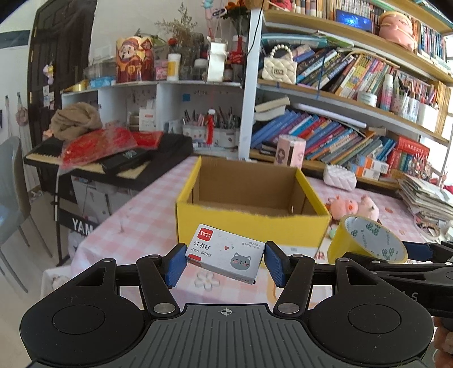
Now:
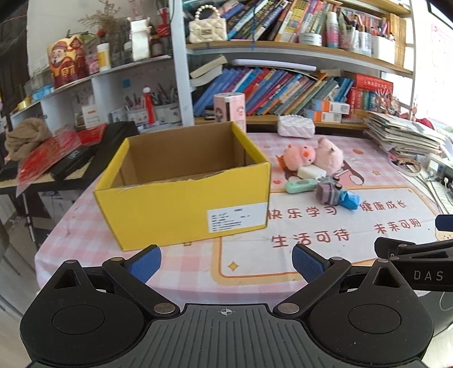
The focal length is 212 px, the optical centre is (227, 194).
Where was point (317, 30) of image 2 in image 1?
[374, 90]
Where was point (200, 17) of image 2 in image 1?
[274, 56]
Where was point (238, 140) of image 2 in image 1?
[300, 186]
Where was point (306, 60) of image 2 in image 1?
[358, 116]
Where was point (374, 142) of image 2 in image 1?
[403, 203]
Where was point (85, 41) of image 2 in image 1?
[154, 45]
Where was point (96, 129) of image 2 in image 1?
[152, 135]
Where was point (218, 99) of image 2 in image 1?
[284, 141]
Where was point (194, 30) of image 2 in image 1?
[268, 67]
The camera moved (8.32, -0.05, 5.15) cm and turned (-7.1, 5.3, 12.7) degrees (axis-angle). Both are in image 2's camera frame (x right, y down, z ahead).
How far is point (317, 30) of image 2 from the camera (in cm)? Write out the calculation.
Same point in image 1: (374, 90)
Lens distortion: too large to triangulate
Estimated depth ~ 54.5 cm
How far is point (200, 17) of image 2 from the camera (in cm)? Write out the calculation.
Same point in image 1: (274, 56)
Lens distortion: too large to triangulate
Estimated depth ~ 51.8 cm
